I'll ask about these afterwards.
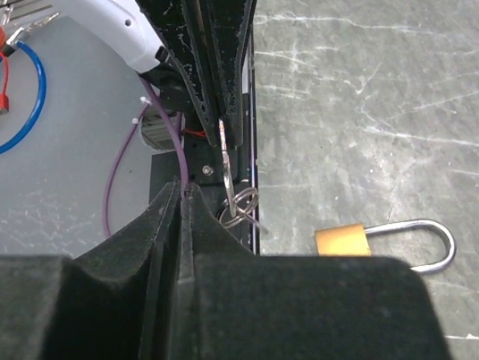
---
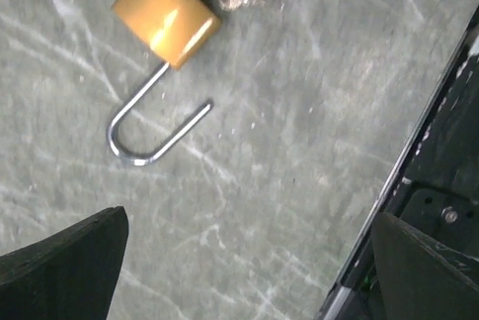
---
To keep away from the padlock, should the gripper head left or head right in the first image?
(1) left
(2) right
1
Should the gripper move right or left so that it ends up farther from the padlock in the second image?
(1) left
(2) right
2
